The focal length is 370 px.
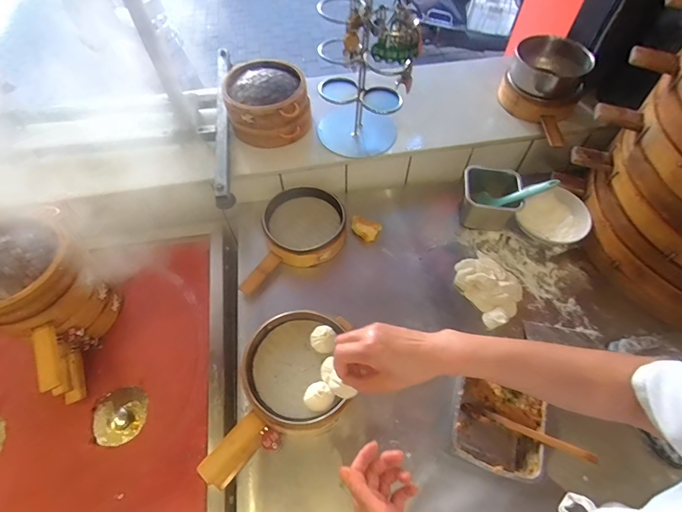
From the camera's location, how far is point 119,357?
0.71 m

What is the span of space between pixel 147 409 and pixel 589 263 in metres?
0.91

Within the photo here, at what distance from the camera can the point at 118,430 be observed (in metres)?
0.64

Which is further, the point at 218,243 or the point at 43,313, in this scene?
the point at 218,243

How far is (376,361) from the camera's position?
0.41 metres

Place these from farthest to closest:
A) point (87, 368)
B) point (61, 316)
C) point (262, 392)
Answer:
point (87, 368) > point (61, 316) > point (262, 392)

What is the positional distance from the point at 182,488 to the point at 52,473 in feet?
0.73

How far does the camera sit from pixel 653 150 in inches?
25.00

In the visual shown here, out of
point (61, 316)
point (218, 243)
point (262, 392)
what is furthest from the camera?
point (218, 243)

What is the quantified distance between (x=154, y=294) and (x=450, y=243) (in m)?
0.65

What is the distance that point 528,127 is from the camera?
3.110 ft

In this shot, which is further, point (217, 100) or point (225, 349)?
point (217, 100)

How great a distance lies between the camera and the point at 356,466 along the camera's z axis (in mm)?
470

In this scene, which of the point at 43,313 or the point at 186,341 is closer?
the point at 43,313

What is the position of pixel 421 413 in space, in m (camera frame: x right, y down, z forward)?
(0.136, 0.264, 0.623)

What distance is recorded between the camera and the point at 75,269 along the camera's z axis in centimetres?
62.7

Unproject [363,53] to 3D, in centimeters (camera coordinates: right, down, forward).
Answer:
(4.1, -37.4, 68.6)

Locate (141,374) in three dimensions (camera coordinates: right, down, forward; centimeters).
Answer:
(-37.4, 22.2, 69.7)

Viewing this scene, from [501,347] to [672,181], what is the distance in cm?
49.4

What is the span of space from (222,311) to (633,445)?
71.7 centimetres

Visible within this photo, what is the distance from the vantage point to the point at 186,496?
585mm

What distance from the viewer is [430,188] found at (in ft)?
3.41

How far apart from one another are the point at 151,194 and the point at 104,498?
0.57m
